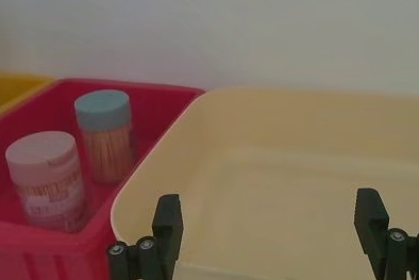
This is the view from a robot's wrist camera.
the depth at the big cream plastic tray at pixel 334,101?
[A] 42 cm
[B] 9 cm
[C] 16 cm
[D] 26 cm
[A] 42 cm
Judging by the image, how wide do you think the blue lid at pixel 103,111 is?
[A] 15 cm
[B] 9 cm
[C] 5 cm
[C] 5 cm
